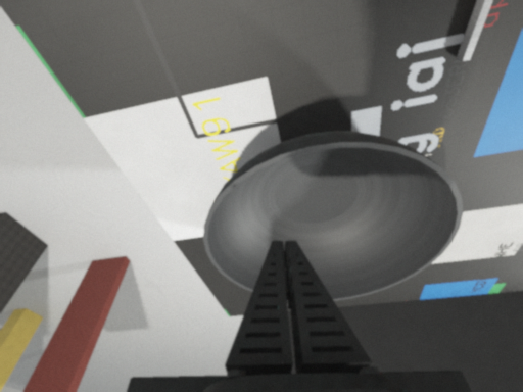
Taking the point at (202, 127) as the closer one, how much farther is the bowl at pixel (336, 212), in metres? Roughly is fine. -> About 0.05 metres.
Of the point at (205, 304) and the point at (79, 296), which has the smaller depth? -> The point at (79, 296).
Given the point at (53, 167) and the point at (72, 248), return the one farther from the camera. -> The point at (72, 248).
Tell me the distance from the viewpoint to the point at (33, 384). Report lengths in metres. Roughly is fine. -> About 1.15 metres.
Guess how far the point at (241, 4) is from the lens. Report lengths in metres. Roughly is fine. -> About 0.14 metres.
